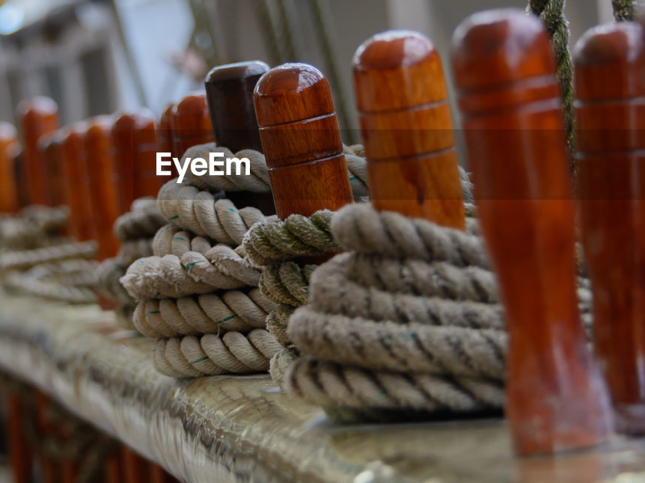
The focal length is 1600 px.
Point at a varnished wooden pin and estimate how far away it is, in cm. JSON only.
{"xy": [530, 228], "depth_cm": 69.0}
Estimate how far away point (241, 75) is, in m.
1.018
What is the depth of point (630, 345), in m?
0.737
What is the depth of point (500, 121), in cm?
68.1
